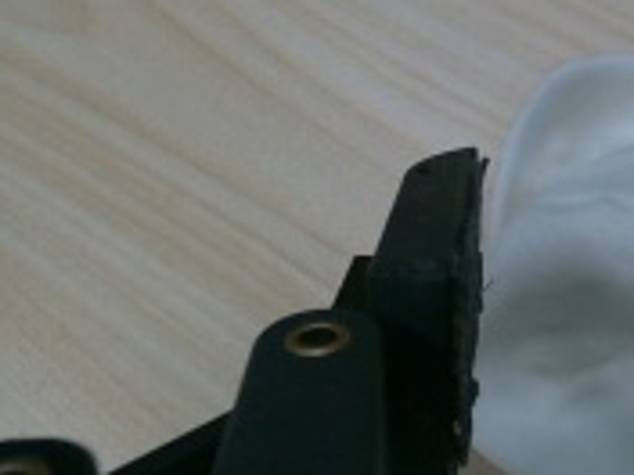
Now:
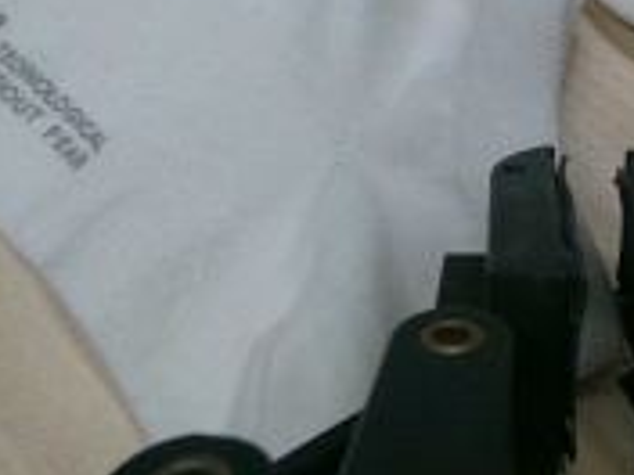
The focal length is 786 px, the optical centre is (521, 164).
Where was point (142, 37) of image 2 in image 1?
out of view
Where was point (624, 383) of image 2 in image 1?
on the gripper
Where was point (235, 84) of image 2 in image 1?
out of view
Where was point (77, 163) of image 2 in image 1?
out of view
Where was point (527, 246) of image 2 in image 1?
on the gripper
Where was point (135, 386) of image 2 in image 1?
out of view
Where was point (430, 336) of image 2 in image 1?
on the gripper
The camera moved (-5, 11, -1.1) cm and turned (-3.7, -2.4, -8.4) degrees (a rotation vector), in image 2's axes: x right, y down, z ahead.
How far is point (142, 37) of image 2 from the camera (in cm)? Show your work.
Match in image 1: out of view, so can't triangulate
Estimated depth ≈ 13.4 cm
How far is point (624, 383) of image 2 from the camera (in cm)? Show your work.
Match in image 1: it moves with the camera, so can't triangulate
Estimated depth ≈ 9.3 cm
